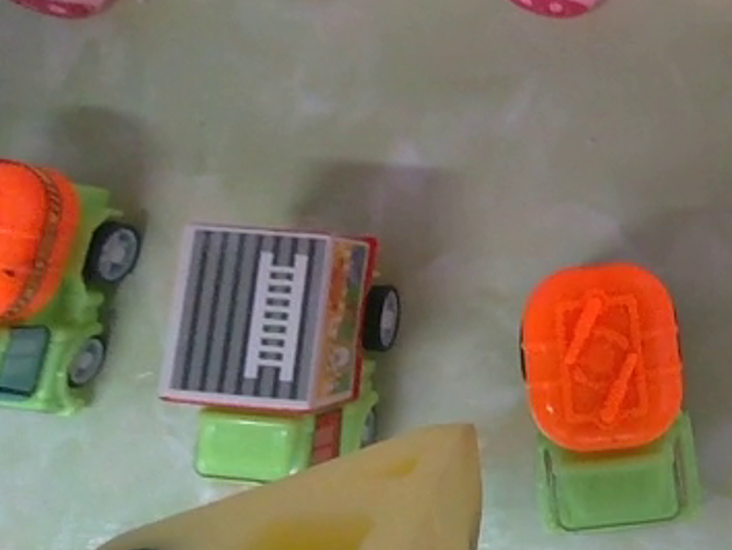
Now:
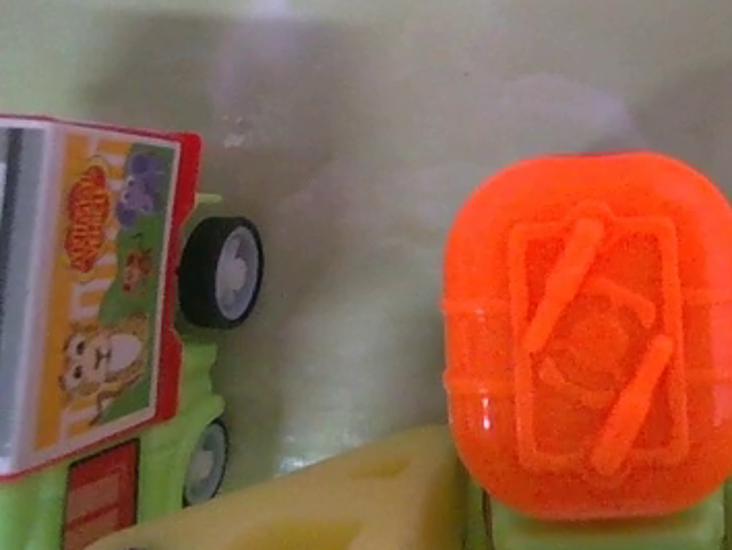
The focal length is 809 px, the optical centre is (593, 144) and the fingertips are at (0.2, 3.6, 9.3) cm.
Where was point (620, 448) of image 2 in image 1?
[613, 409]
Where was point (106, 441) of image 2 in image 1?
[332, 405]
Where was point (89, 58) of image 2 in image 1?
[296, 187]
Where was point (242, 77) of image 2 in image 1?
[389, 201]
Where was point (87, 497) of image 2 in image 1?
[322, 436]
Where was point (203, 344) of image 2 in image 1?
[369, 360]
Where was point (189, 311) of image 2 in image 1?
[365, 339]
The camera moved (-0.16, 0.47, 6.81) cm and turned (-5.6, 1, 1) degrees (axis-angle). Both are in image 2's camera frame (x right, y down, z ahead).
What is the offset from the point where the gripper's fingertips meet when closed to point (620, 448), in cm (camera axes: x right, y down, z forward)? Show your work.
In image 1: (613, 409)
Lens distortion: small
Without the rotation = (613, 409) rotated by (5.6, -1, -1) degrees = (602, 324)
Parallax in y = 324 - 448 = -124 px
Pixels from centre = 324 - 144 = 180 px
Depth = (focal length * move down - pixels from centre * move ahead) / parallax = (809 * 0.47 - 180 * 6.81) / (-124) = (380.23 - 1225.8) / (-124) = -845.57 / (-124) = 6.8 cm
Right of the camera = (x - centre x) * depth / focal length = (620 - 593) * 6.8 / 809 = 0.2 cm
Down from the camera = (y - centre y) * depth / focal length = (448 - 144) * 6.8 / 809 = 2.6 cm
Offset = (right, down, depth) - fingertips = (0.2, 2.6, 6.8) - (0.2, 3.6, 9.3) = (0.0, -1.0, -2.5) cm
If I closed now, would that point be between the fingertips? no
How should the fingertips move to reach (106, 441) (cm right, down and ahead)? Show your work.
In image 1: (332, 405)
Lens distortion: small
Without the rotation = (332, 405) rotated by (5.6, -1, -1) degrees = (327, 326)
Parallax in x = 327 - 106 = 221 px
Pixels from centre = 327 - 593 = -266 px
Depth = (focal length * move right - pixels from centre * move ahead) / parallax = (809 * (-0.16) - (-266) * 6.81) / 221 = (-129.44 - (-1811.46)) / 221 = 1682.02 / 221 = 7.6 cm
Right of the camera = (x - centre x) * depth / focal length = (106 - 593) * 7.6 / 809 = -4.6 cm
Down from the camera = (y - centre y) * depth / focal length = (441 - 144) * 7.6 / 809 = 2.8 cm
Offset = (right, down, depth) - fingertips = (-4.6, 2.8, 7.6) - (0.2, 3.6, 9.3) = (-4.8, -0.8, -1.7) cm
If I closed now, would that point be between the fingertips? maybe
